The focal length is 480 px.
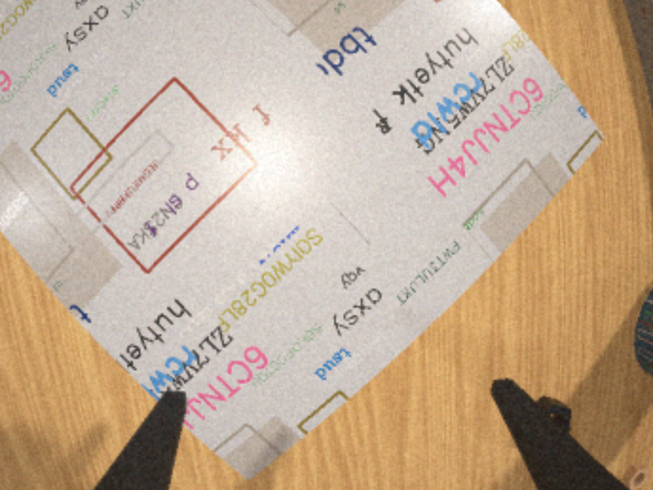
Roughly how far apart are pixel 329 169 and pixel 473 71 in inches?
2.72

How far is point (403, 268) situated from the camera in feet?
0.580

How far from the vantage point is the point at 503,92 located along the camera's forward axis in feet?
0.567

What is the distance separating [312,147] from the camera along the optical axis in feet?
0.553

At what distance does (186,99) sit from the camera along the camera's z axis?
0.162 m

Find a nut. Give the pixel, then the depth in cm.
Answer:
[634, 475], 19.5 cm

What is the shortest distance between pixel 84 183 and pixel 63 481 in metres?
0.135

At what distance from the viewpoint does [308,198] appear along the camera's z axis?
0.171 m

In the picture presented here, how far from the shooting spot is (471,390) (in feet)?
0.610

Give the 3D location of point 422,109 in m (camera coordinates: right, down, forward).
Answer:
(0.036, -0.050, 0.171)

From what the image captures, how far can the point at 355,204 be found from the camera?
0.566 feet

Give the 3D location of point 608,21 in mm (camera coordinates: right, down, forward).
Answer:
(129, -99, 174)

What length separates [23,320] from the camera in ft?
0.544
